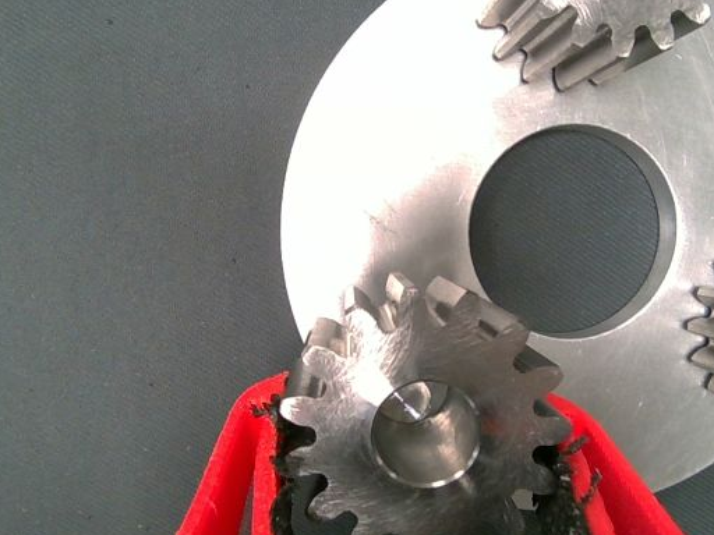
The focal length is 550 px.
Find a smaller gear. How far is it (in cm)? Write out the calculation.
Location: (451, 452)
Edges: (295, 370), (552, 482)
Span in pixels = sqrt((552 - 295)^2 + (482 - 370)^2) = 280 px
True span ≈ 4.0 cm
Depth = focal length * true span / span in pixels = 550 * 4.0 / 280 = 7.9 cm
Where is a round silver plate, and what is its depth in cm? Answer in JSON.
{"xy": [413, 113], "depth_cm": 12.5}
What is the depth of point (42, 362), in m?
0.135
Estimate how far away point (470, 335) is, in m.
0.075
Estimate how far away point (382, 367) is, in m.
0.075
